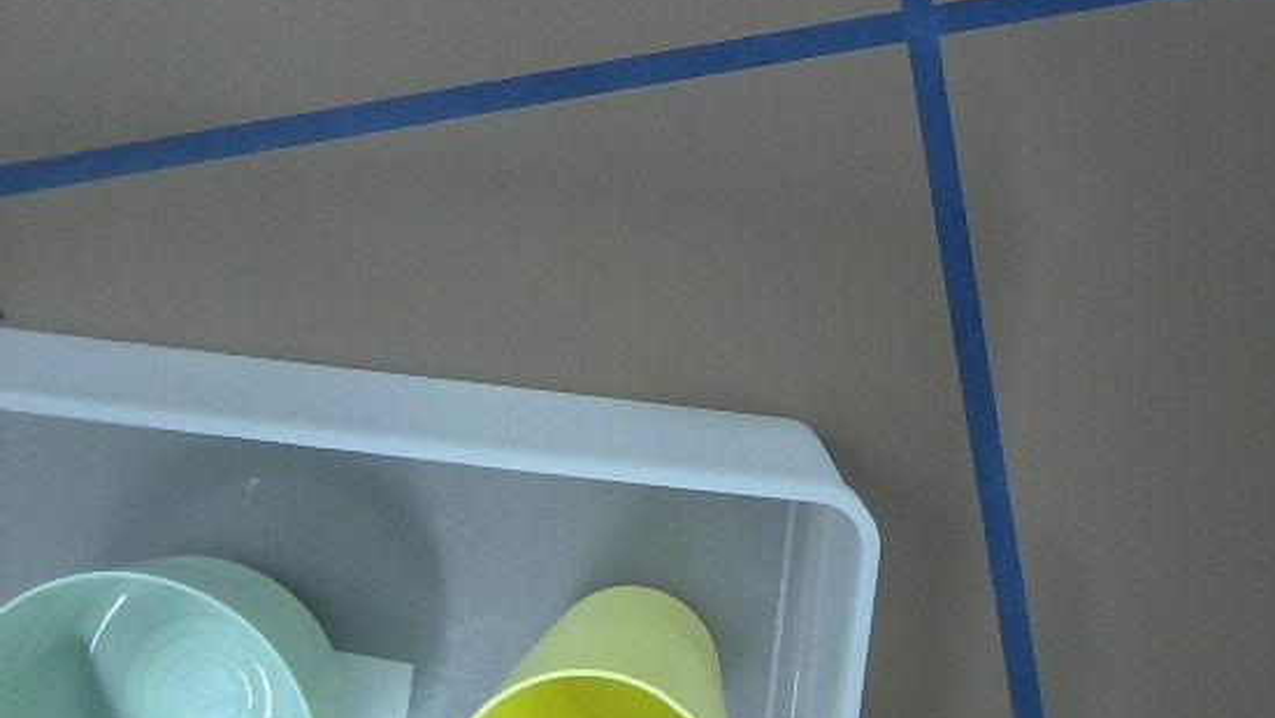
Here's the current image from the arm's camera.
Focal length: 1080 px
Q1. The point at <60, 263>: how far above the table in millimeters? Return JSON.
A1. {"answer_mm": 0}

